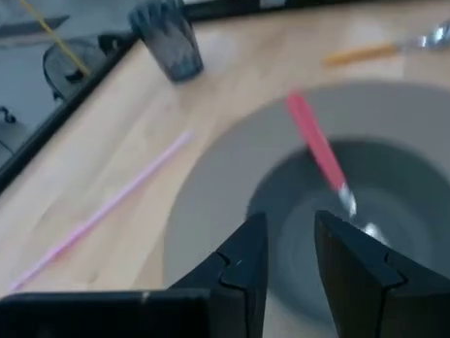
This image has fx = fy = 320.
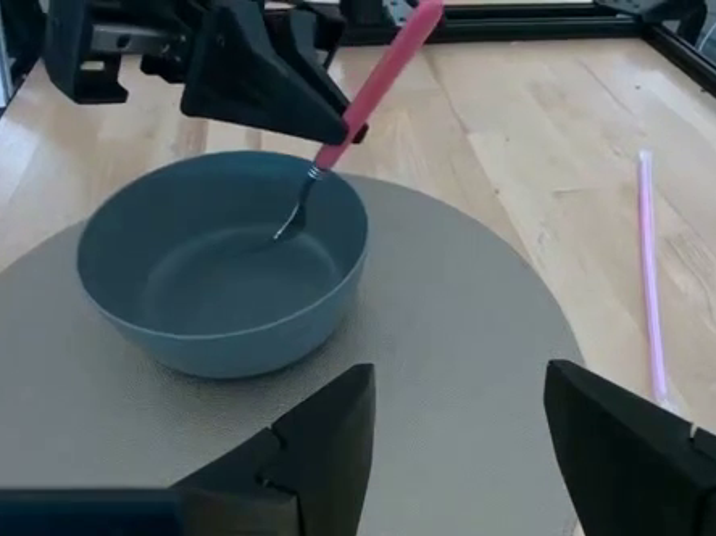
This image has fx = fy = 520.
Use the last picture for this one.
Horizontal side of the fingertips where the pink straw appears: right
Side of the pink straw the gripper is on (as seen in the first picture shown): right
